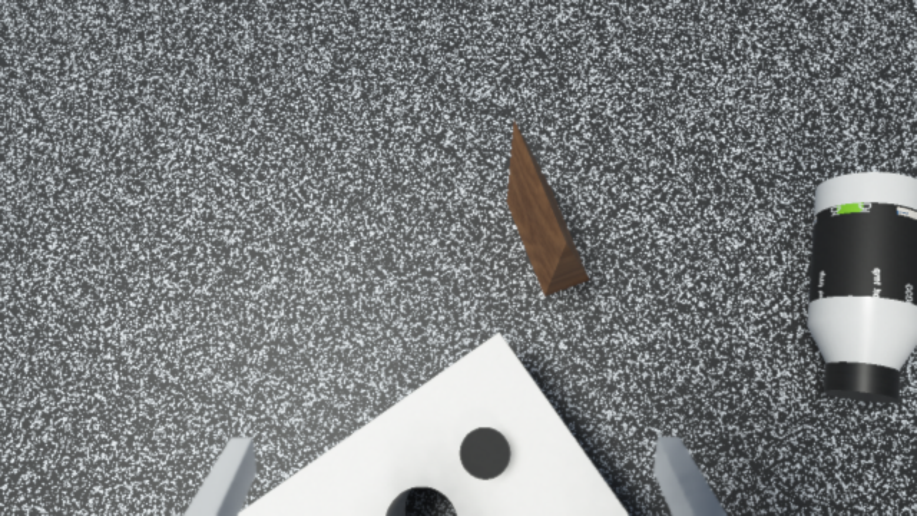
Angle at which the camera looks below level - 75°
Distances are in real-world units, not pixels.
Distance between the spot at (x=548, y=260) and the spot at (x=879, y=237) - 0.15 m
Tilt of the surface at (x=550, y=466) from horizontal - 0°
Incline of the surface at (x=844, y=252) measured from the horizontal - 49°
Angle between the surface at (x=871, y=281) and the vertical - 69°
